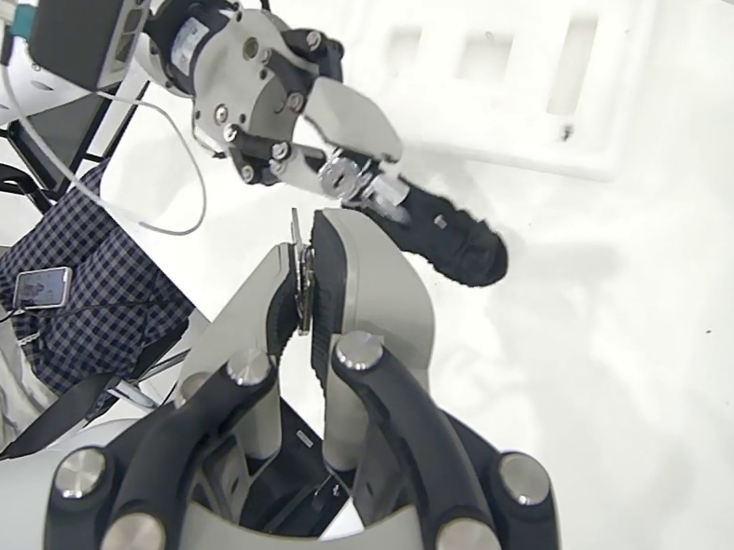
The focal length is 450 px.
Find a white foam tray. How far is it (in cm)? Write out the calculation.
Location: (458, 47)
Opposite edges: (349, 23), (640, 70)
Size in the image = sqrt((640 - 349)**2 + (70 - 23)**2) = 295 px
Physical size ~ 31.3 cm
Depth = focal length * physical size / size in the image = 450 * 31.3 / 295 = 47.7 cm
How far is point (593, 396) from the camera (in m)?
0.41
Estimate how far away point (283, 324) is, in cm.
11.1
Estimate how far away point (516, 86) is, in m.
0.44
